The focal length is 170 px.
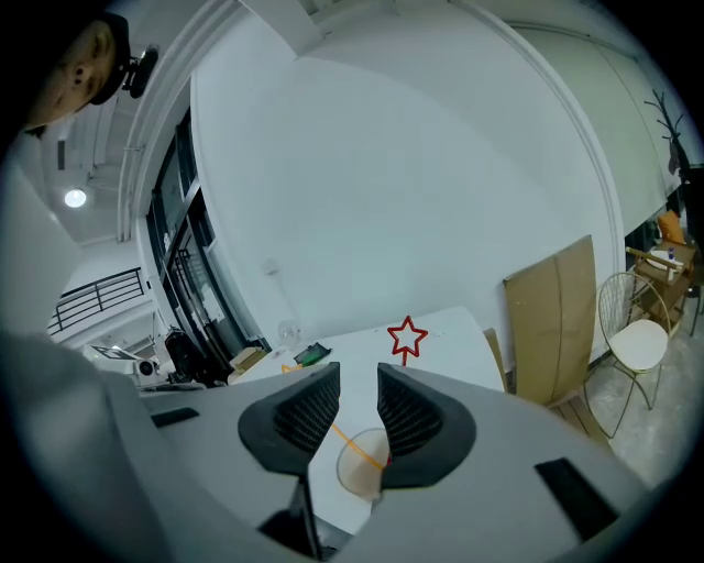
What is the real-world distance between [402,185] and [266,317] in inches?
43.17

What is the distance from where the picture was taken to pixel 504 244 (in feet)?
1.766

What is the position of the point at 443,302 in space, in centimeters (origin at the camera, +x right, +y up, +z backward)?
(39.3, -8.7, -68.2)

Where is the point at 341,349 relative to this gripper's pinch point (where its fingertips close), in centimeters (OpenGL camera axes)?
(-4.7, -21.3, -53.4)

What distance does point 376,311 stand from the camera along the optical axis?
31.04 inches

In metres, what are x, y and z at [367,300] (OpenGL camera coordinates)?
(0.062, -0.084, -0.787)

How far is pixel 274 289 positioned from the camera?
95.2cm

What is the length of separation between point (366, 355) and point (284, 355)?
56.4 centimetres

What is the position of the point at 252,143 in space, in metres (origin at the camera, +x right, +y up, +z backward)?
(-0.630, 0.860, -0.741)

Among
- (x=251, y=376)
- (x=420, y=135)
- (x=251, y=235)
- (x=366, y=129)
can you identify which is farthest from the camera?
(x=251, y=235)

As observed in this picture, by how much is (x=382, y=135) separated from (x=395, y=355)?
2.760 feet

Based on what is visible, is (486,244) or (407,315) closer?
(486,244)

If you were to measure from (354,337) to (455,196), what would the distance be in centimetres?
71.6

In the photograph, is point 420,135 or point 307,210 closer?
point 420,135

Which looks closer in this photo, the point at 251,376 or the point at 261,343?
the point at 251,376

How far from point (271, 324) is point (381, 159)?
1138 mm

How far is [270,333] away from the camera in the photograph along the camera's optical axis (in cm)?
106.7

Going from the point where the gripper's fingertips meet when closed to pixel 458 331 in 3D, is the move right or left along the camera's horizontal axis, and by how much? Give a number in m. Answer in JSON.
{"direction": "right", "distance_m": 0.290}

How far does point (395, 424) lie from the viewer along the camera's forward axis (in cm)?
7.4

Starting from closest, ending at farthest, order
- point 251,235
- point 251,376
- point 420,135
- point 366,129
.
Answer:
1. point 420,135
2. point 366,129
3. point 251,376
4. point 251,235

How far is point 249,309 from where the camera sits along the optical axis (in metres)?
1.078

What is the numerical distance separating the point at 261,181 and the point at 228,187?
35.1 cm

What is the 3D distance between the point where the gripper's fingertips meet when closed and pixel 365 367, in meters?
0.402

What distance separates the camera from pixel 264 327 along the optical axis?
1068 mm

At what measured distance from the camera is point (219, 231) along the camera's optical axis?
97.9cm

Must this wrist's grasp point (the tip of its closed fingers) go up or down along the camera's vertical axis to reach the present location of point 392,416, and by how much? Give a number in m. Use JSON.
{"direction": "down", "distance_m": 0.022}

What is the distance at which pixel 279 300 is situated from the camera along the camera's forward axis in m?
0.960
